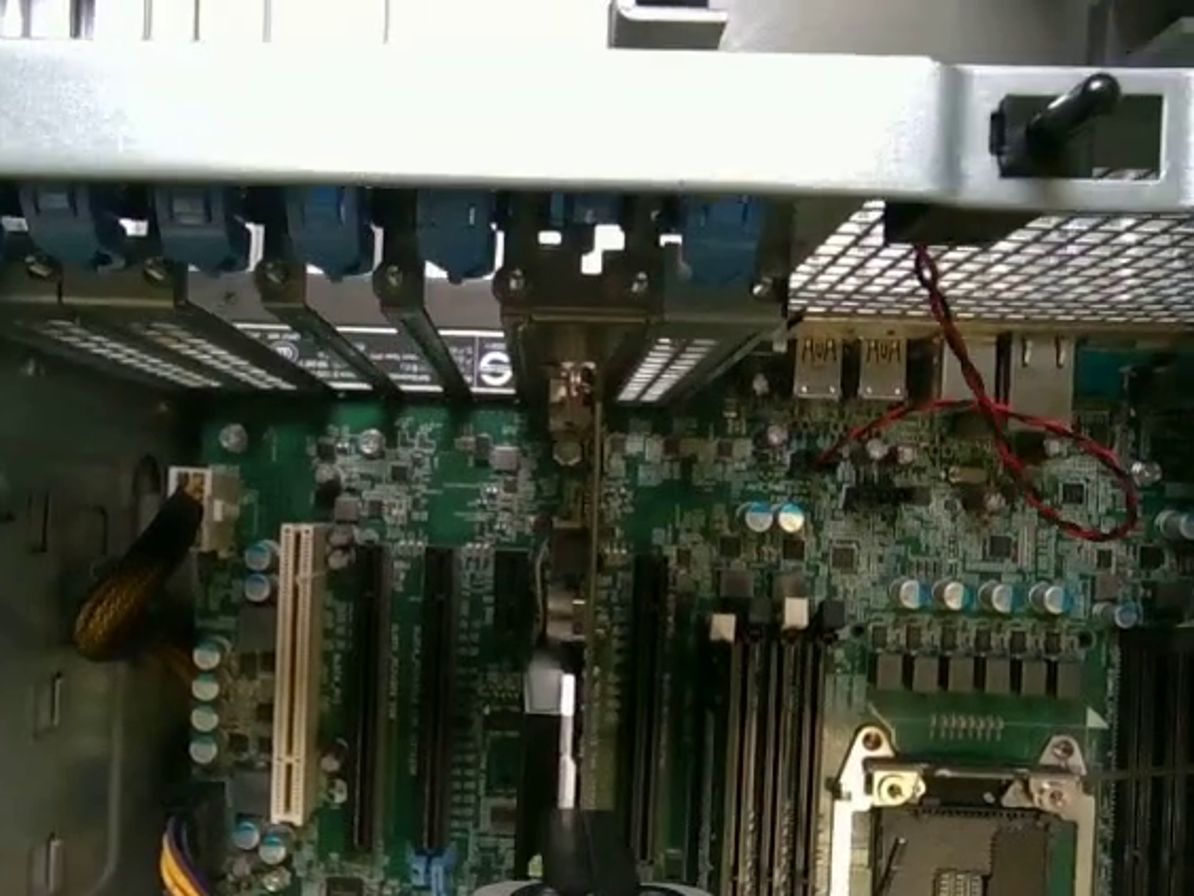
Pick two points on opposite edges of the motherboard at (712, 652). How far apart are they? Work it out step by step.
Real size ≈ 27.5 cm
Edge pixels: (198, 616), (1121, 682)
Size in pixels = √((1121 - 198)² + (682 - 616)²) = 925 px
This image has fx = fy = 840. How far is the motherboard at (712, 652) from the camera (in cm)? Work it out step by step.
Depth = focal length × real size / size in pixels = 840 × 27.5 / 925 = 25.0 cm
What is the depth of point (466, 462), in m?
0.250
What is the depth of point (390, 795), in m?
0.249
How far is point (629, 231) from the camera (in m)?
0.136
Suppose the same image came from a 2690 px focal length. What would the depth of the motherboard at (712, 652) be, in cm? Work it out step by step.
Depth = focal length × real size / size in pixels = 2690 × 27.5 / 925 = 80.0 cm
